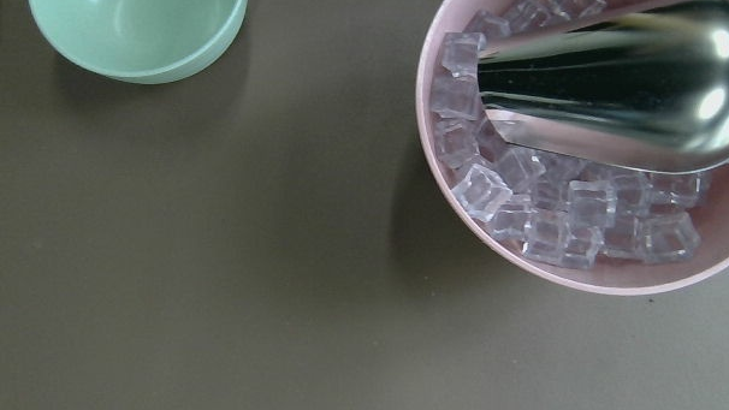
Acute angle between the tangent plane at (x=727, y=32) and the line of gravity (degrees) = 84
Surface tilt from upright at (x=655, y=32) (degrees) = 66
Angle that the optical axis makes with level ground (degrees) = 80
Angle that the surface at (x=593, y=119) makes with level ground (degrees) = 49
